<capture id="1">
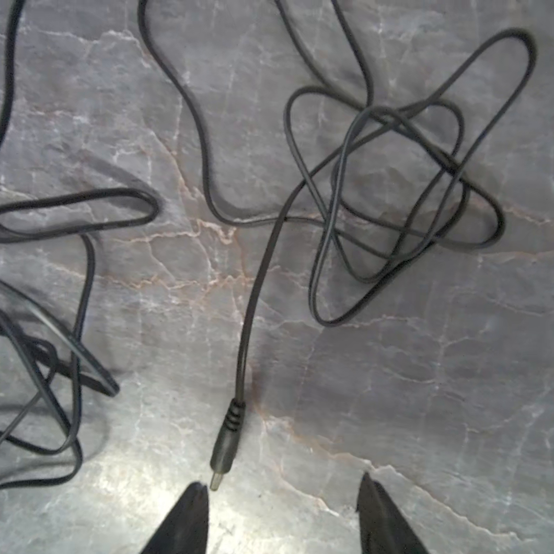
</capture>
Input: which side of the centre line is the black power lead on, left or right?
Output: right
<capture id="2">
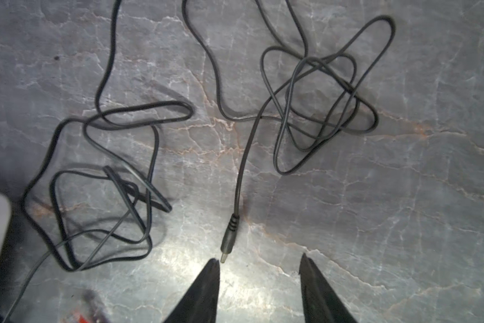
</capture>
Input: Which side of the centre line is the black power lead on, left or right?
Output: right
